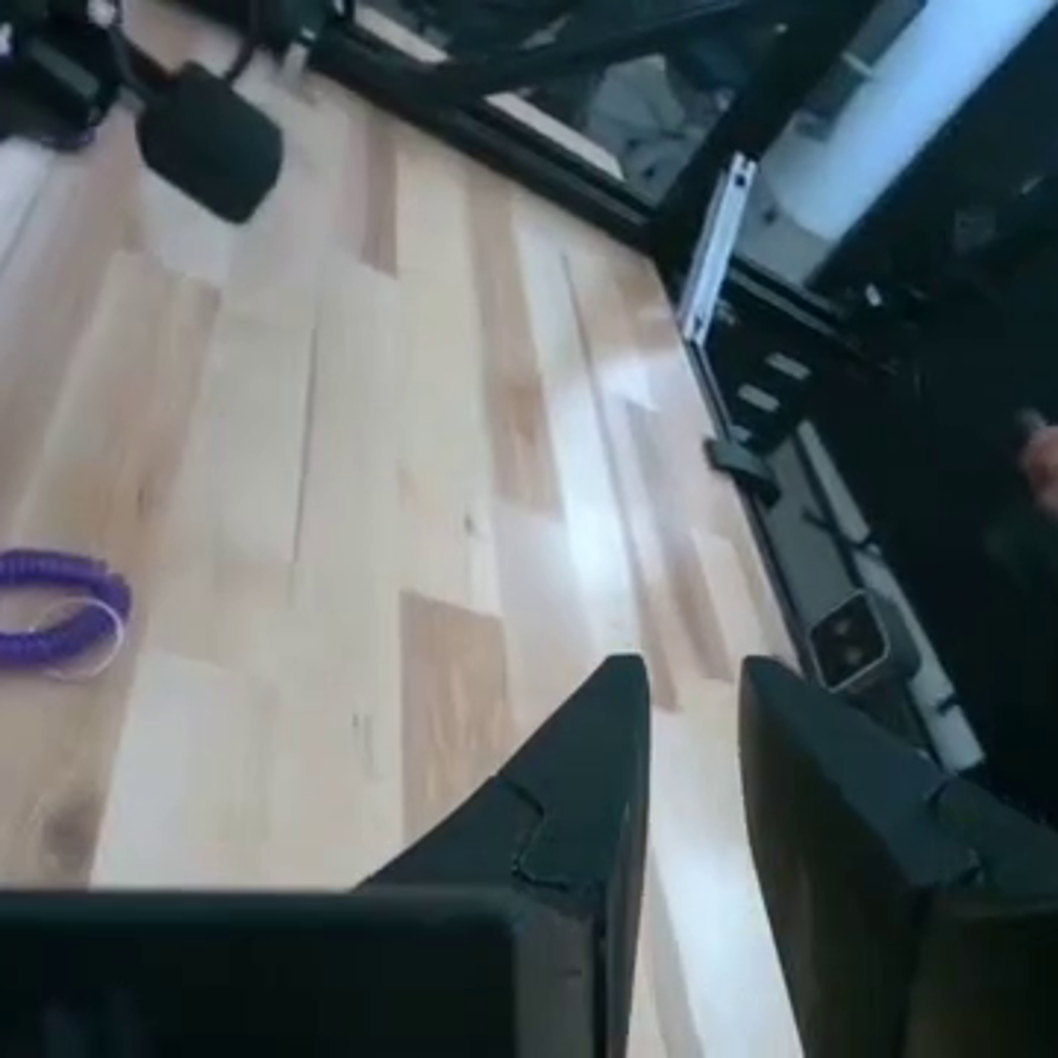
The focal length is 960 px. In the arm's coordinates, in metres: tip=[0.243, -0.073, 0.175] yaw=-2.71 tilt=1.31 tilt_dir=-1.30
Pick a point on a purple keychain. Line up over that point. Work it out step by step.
Purple keychain: pixel (13, 609)
Spot straight below the gripper: below the image
Error right in the image ≈ -0.106 m
Error up in the image ≈ 0.137 m
Image right, in the arm's axes = (cos(yaw), sin(yaw)) = (cos(-2.71), sin(-2.71)) = (-0.908, -0.418)
Image up, in the arm's axes = (-sin(yaw), cos(yaw)) = (0.418, -0.908)
Move = error right × image right + error up × image up = -0.106 × (-0.908, -0.418) + 0.137 × (0.418, -0.908) = (0.154, -0.080) m
Goal = tip + move = (0.243, -0.073) + (0.154, -0.080) = (0.397, -0.153) m
Distance to move = √(0.154² + (-0.080)²) = 0.174 m
Lined up to begin with (within 0.02 m)? 0.174 ≥ 0.02, so no
